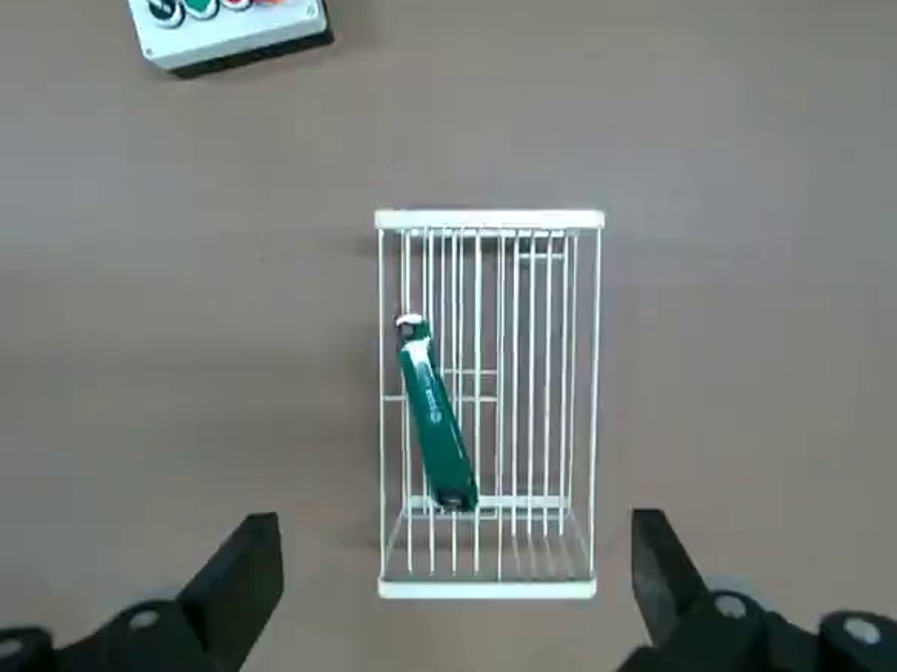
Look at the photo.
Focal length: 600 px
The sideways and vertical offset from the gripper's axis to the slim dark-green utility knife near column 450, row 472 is 2.8 cm to the left and 11.4 cm down.
